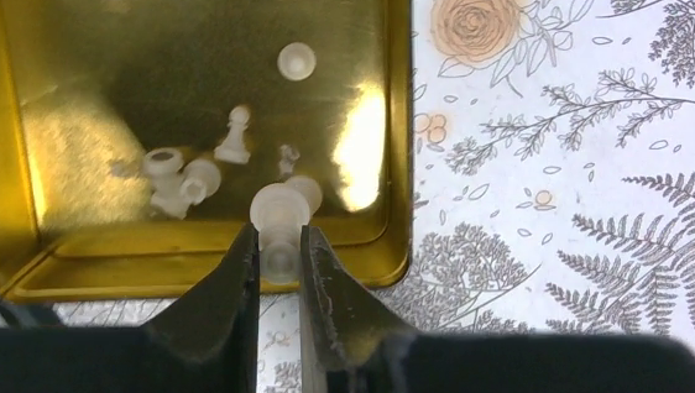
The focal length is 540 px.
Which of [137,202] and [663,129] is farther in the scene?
[663,129]

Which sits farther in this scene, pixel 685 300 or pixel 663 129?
pixel 685 300

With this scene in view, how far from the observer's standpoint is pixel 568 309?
11.42 inches

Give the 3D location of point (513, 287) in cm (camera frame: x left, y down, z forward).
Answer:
(-8.2, 4.6, 28.3)

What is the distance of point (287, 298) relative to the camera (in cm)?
27.0

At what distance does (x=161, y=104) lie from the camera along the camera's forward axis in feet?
0.76

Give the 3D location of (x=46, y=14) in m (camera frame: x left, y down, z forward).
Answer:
(0.131, -0.079, 0.214)

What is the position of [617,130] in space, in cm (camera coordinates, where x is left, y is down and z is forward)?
(-12.6, -3.1, 26.5)

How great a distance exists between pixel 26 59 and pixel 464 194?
0.21m

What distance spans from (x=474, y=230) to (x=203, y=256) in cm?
13.2

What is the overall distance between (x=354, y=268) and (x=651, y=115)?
0.16 m

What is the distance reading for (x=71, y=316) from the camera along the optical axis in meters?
0.26

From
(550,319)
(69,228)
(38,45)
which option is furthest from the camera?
(550,319)

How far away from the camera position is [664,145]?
0.27 metres

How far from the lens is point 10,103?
219 mm

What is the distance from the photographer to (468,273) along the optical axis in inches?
10.93

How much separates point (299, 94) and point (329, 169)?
0.04m

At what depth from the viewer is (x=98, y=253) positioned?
0.25 meters

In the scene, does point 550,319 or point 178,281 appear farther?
point 550,319

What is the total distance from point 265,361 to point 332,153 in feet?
0.38

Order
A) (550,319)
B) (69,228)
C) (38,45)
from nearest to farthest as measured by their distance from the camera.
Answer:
(38,45), (69,228), (550,319)

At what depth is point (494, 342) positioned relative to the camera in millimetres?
35

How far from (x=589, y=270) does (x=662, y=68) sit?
10.2cm
